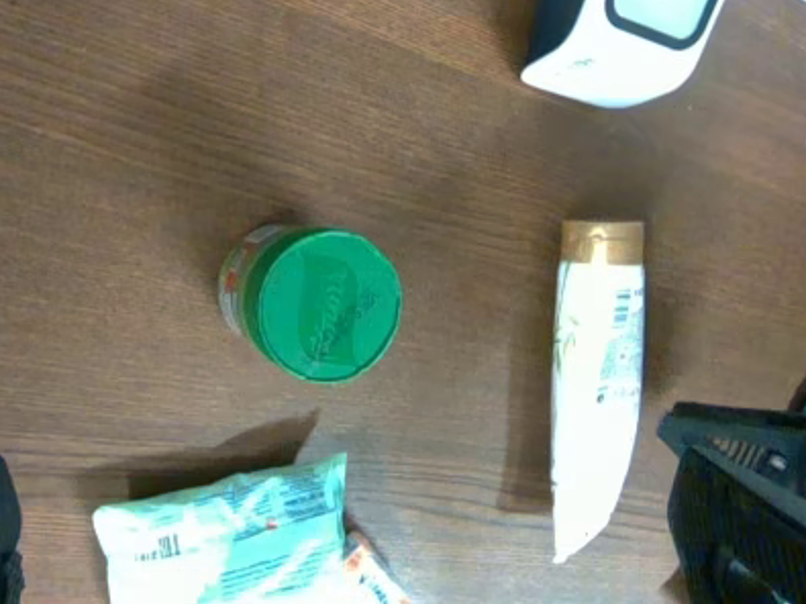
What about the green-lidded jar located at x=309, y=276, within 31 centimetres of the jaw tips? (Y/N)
Y
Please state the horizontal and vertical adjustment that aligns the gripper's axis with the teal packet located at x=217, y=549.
6 centimetres to the left, 20 centimetres down
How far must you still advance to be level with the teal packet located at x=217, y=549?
16 centimetres
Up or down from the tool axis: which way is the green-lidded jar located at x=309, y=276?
down
